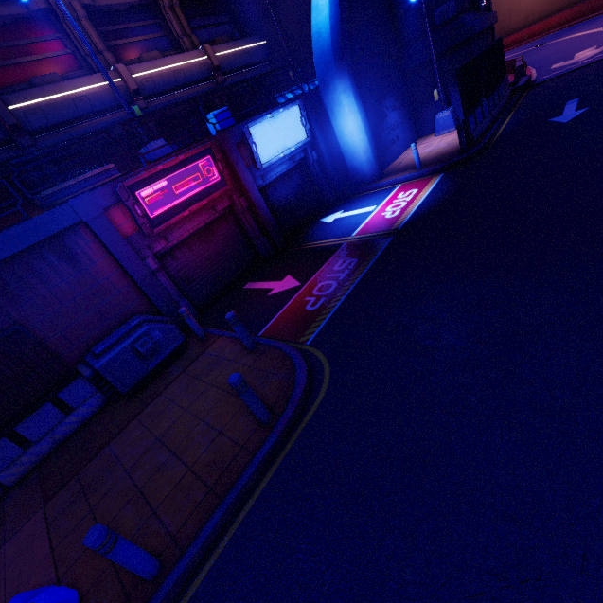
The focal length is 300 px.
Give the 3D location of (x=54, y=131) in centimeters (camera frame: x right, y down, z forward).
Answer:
(-971, -671, 1189)

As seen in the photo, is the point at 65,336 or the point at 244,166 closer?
the point at 65,336

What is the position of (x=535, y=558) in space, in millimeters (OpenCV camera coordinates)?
(2036, 2229, 2641)

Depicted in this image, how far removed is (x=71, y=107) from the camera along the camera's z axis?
1194cm

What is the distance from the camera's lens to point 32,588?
4.45 m

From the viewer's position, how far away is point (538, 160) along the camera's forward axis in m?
8.96

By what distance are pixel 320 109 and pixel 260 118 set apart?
15.7 ft

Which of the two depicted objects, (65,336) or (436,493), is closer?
(436,493)

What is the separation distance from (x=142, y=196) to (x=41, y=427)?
21.3 ft

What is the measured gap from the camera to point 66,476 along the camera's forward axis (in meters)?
6.31

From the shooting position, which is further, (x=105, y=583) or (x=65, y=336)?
(x=65, y=336)

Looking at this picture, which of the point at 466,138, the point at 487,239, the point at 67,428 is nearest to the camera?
the point at 487,239

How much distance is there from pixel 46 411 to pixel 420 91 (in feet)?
69.5

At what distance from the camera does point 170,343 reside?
329 inches

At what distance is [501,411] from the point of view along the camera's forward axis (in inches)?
147

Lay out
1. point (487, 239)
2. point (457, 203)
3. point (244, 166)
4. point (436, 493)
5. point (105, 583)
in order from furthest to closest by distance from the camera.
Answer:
1. point (244, 166)
2. point (457, 203)
3. point (487, 239)
4. point (105, 583)
5. point (436, 493)

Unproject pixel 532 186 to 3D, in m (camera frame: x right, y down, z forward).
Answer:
(6.03, -3.02, 7.89)

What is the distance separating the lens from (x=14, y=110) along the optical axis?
10.7m

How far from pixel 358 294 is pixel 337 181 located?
9.97 m

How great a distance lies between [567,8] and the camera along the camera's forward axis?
106 ft

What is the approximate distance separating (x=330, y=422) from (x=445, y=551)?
208 cm

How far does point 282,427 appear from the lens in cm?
481

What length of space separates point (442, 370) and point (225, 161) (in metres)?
10.4
